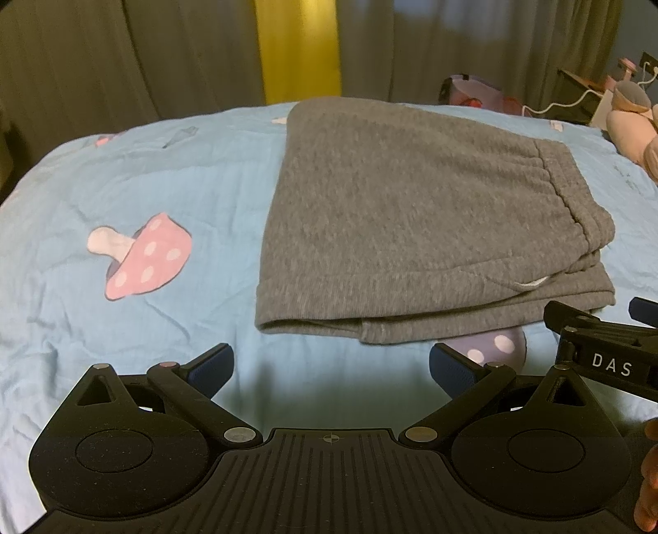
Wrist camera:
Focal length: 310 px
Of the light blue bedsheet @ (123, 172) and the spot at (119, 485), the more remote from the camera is the light blue bedsheet @ (123, 172).
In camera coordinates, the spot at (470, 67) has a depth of 1.067 meters.
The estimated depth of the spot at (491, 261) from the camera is 0.217 meters.
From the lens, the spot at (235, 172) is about 0.347 meters away.
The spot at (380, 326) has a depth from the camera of 0.226 meters.
